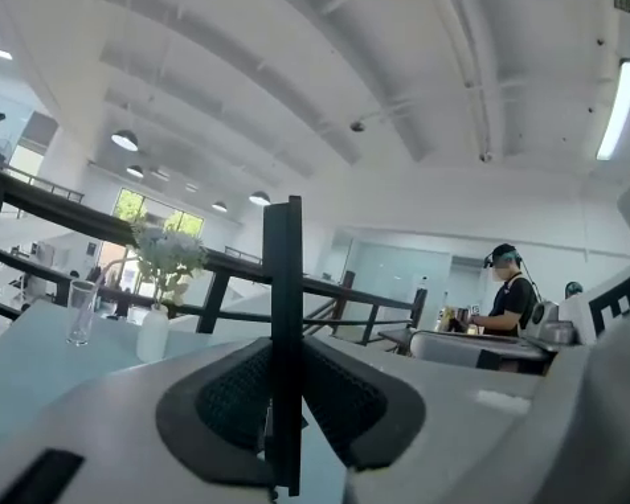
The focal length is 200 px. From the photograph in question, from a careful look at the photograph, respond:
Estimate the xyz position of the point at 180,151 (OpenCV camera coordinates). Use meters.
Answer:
(-3.653, -2.756, 4.328)

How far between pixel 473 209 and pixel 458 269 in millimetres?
2206

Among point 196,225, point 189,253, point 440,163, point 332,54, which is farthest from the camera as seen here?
point 196,225

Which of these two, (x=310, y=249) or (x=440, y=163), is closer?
(x=440, y=163)

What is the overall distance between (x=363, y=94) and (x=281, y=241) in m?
3.35

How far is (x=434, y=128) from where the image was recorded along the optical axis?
262.0 centimetres

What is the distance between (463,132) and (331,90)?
2.13 m

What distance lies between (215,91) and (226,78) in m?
0.48

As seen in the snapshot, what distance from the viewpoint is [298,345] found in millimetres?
107

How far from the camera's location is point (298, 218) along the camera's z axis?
0.373 ft

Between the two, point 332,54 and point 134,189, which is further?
point 134,189

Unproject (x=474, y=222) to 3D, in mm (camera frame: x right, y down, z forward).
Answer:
(2423, -391, 2645)

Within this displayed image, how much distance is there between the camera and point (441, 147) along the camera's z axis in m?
2.94

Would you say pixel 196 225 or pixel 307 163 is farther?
pixel 196 225

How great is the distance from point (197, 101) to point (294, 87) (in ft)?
6.84

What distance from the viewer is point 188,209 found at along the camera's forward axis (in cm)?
571.8

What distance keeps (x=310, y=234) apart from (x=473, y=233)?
11.613 feet

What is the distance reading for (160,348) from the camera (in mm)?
341

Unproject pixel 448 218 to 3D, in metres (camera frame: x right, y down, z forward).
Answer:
(2.127, -0.488, 2.913)

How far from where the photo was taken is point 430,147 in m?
3.06

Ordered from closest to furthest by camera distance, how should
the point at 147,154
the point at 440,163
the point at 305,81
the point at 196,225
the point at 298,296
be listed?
the point at 298,296 → the point at 305,81 → the point at 440,163 → the point at 147,154 → the point at 196,225

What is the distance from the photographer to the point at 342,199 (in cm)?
439.9

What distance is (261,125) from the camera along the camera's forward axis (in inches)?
142.82
